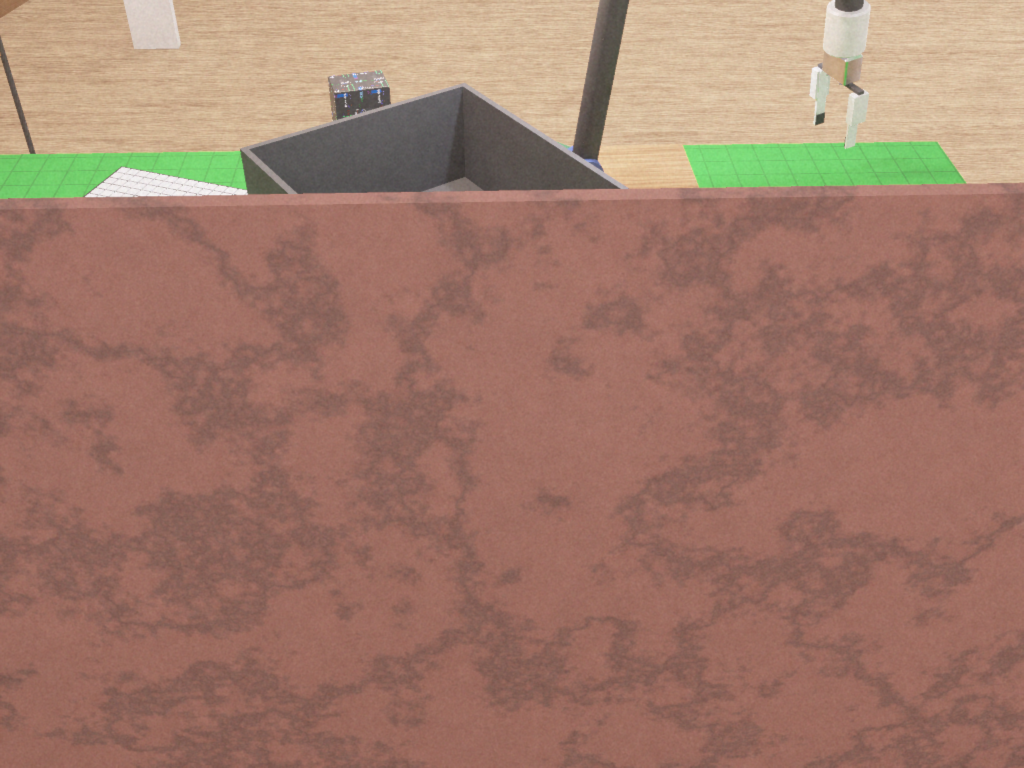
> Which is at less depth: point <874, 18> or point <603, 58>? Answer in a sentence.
For point <874, 18> versus point <603, 58>, closer to the camera is point <603, 58>.
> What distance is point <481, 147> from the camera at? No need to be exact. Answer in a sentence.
The picture puts point <481, 147> at a depth of 1.8 m.
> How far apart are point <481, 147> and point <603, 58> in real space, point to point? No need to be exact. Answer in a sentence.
Going straight from point <481, 147> to point <603, 58> covers 0.3 m.
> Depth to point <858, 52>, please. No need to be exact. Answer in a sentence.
From the lens, point <858, 52> is about 1.7 m away.
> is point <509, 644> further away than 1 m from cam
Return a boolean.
True
